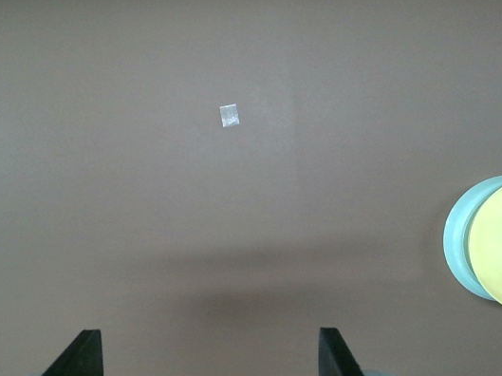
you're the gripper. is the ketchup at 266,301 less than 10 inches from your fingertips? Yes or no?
not found
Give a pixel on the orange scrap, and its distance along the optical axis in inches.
not in the image
